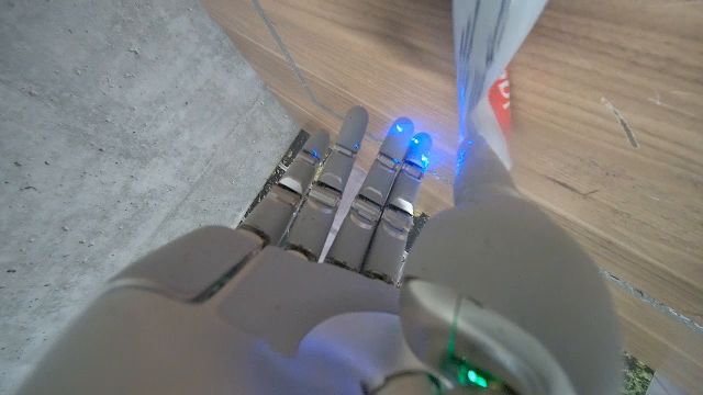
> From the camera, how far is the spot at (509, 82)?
It's 6.5 in away.
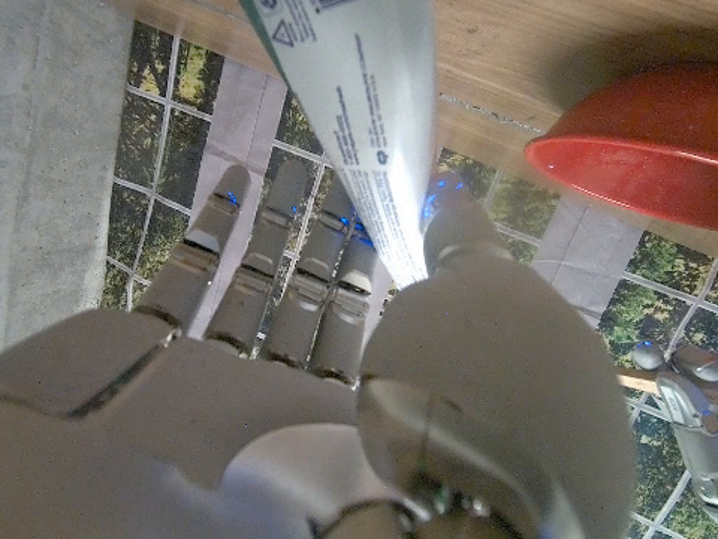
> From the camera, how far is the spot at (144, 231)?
It's 30.7 in away.
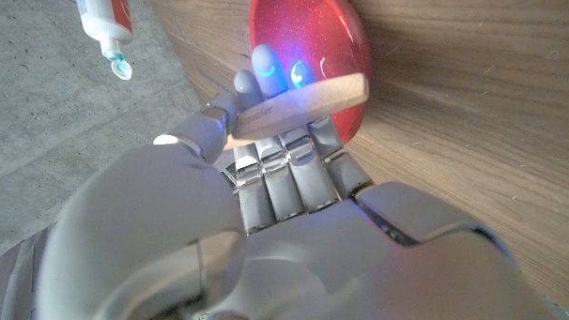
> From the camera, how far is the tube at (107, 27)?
It's 7.1 in away.
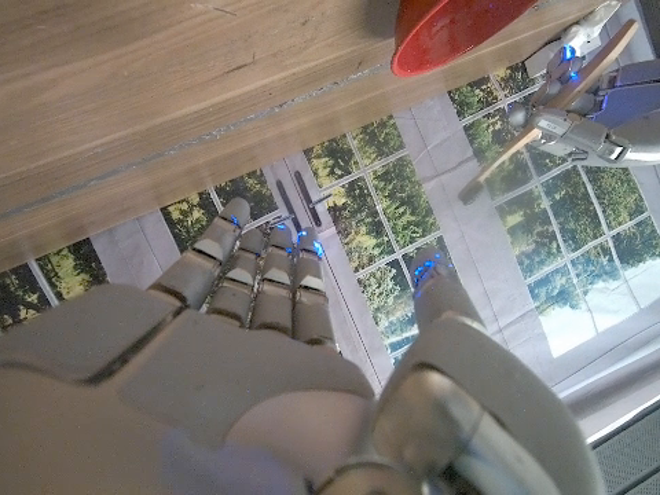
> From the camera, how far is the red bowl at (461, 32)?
It's 14.2 in away.
